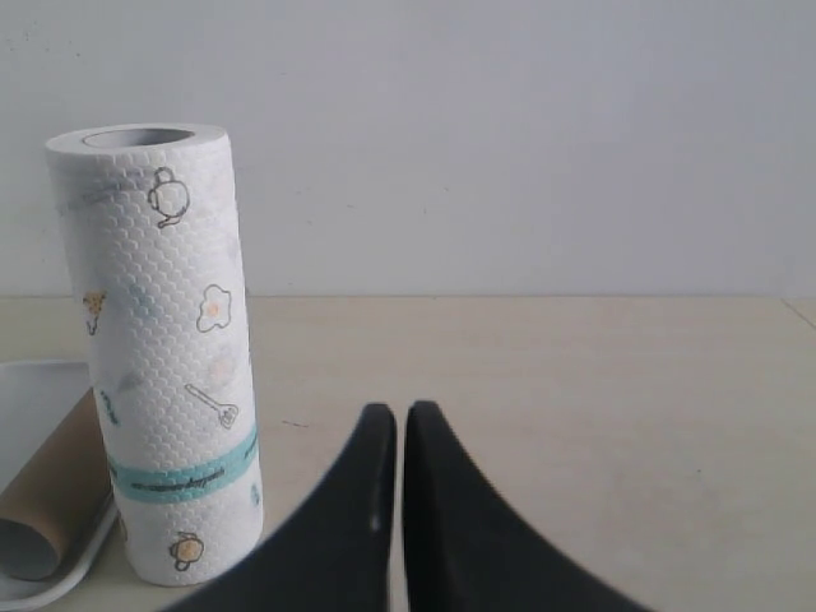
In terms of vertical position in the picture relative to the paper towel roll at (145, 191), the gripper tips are further down.
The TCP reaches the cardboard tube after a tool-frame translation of 20.4 centimetres to the left, 18.1 centimetres down and 20.3 centimetres forward.
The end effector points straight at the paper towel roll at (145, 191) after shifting 11.2 centimetres to the left and 1.0 centimetres up.
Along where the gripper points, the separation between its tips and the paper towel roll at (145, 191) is 17.5 centimetres.
